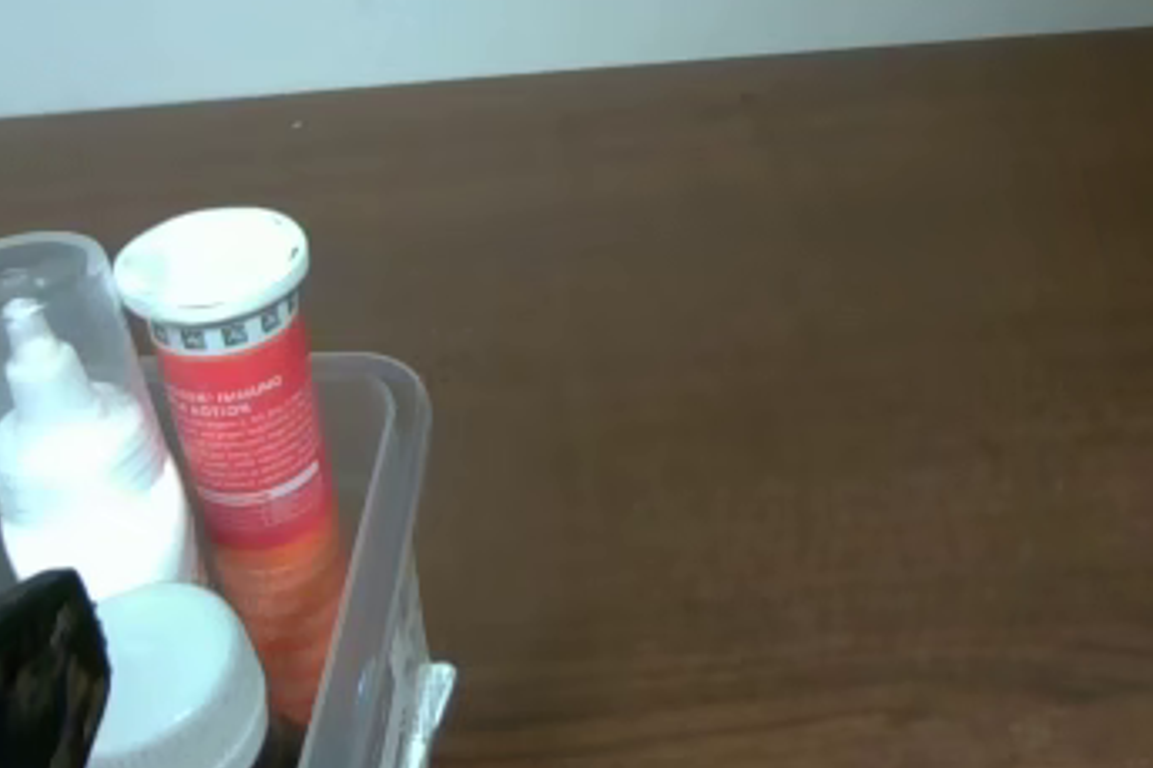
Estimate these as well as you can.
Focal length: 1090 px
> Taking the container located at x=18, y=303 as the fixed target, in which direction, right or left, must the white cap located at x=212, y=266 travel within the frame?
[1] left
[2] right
1
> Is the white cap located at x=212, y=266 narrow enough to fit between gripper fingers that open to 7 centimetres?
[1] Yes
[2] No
1
